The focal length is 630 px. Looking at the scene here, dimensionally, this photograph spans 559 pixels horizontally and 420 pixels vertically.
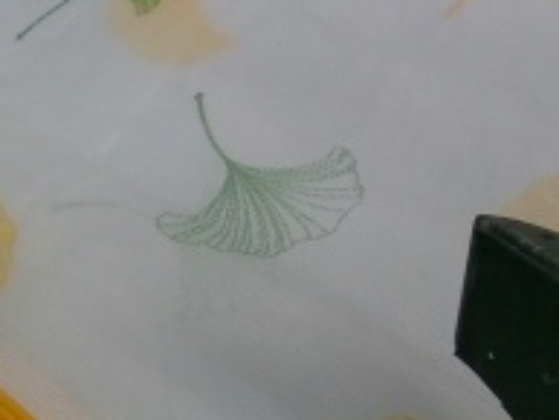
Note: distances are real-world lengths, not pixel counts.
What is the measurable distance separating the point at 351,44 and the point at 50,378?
0.421ft

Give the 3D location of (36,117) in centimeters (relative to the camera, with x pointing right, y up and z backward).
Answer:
(-7.8, 3.0, -19.3)

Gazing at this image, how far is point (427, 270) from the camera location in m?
0.157

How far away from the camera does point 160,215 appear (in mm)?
172

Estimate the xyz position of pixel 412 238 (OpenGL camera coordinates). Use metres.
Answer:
(0.032, -0.007, -0.161)

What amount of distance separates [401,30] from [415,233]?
0.222ft

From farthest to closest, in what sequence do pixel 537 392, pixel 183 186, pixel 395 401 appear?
pixel 183 186 > pixel 395 401 > pixel 537 392

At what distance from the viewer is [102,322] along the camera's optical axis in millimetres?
157

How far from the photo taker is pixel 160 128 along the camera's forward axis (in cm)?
18.7

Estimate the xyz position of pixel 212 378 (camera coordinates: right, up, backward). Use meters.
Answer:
(-0.016, -0.040, -0.148)

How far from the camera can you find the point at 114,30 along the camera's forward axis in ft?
0.687

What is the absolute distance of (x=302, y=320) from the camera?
0.153m

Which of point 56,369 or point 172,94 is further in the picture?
point 172,94

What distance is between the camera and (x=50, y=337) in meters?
0.156

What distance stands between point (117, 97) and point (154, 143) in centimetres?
2.4

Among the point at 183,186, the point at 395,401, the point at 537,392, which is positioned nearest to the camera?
the point at 537,392

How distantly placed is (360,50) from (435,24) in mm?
23

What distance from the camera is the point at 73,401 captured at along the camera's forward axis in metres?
0.148

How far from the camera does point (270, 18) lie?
0.204 meters

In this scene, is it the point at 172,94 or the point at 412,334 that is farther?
the point at 172,94

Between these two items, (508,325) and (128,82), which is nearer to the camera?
(508,325)

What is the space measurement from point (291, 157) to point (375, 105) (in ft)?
0.092
